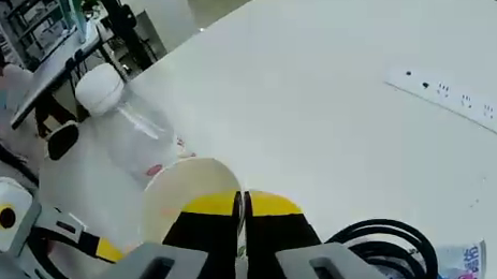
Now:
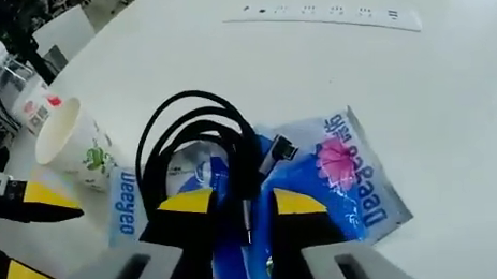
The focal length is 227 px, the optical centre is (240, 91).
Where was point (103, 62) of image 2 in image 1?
[226, 76]
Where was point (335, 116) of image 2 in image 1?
[473, 247]
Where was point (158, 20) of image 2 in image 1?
[298, 43]
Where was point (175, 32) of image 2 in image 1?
[327, 73]
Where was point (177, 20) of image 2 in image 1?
[326, 55]
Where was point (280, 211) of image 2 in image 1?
on the gripper
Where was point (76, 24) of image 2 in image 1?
out of view
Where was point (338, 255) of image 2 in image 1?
on the gripper
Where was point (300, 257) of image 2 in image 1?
on the gripper
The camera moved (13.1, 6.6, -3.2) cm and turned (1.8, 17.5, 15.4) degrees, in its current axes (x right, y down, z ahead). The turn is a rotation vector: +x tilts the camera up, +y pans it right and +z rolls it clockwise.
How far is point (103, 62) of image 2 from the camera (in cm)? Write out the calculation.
Match in image 1: (226, 76)
Lens distortion: too large to triangulate
Depth: about 39.2 cm
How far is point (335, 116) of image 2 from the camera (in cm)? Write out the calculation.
Match in image 1: (473, 247)
Lens distortion: too large to triangulate
Depth: about 16.5 cm
